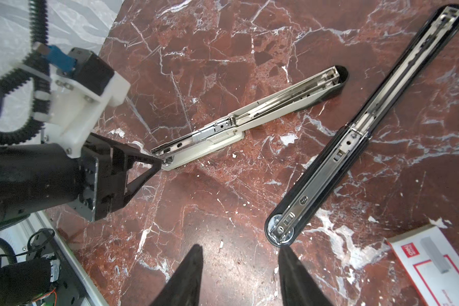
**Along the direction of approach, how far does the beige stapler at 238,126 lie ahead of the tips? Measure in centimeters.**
16

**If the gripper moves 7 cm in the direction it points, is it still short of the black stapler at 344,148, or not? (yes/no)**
Yes.

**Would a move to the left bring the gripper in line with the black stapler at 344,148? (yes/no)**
No.

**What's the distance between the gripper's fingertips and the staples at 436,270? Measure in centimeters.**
18

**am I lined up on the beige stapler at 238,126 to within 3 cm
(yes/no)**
Yes.

